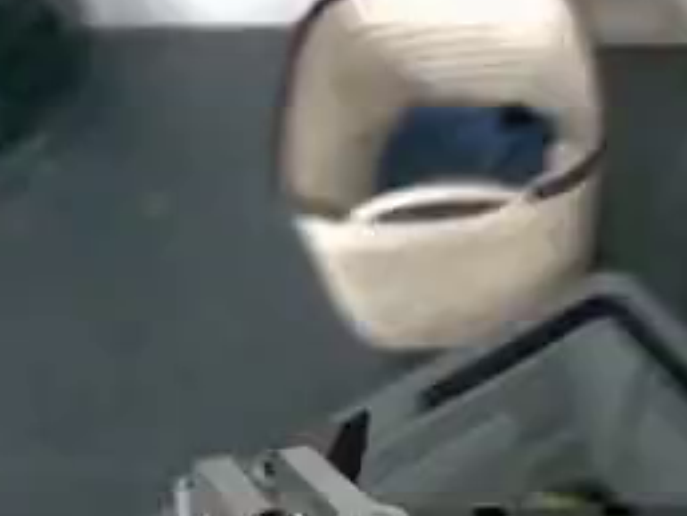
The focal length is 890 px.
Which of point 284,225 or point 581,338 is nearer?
point 581,338

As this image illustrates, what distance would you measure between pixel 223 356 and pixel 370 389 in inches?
6.29

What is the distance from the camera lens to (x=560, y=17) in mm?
860

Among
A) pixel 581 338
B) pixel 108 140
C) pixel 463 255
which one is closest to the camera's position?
pixel 581 338

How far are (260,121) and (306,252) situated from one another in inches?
10.85

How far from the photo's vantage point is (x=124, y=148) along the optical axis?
3.954ft

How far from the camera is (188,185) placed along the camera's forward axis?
1.112 m

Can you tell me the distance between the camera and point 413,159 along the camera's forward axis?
3.047 ft

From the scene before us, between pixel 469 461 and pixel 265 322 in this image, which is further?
pixel 265 322

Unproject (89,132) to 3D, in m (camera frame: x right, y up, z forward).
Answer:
(-0.330, 0.169, 1.249)

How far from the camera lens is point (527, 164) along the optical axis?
899 millimetres

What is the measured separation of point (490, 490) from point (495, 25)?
529 mm

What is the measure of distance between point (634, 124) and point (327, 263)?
0.465 meters

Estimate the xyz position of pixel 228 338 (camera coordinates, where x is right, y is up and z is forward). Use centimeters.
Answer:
(-10.8, -7.9, 91.1)

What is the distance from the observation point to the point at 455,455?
1.926ft

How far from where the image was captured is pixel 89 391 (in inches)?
35.40

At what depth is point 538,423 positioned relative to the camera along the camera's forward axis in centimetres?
60.7

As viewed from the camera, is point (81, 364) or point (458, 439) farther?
point (81, 364)

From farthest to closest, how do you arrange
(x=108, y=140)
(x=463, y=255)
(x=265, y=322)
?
(x=108, y=140) > (x=265, y=322) > (x=463, y=255)

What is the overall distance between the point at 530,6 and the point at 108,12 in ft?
2.435

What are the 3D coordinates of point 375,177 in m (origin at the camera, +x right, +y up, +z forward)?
(0.037, 0.083, 0.924)

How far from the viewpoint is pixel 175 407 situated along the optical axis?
0.860m

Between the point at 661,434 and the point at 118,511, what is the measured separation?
46.4cm
